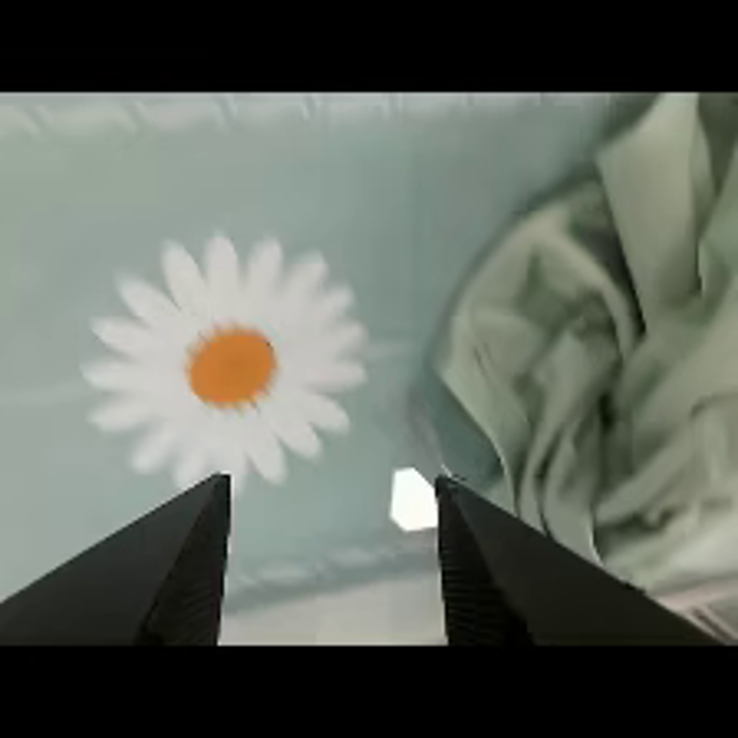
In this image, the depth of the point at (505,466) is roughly 39 cm.
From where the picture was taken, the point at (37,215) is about 30 cm away.
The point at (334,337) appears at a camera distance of 35 cm.
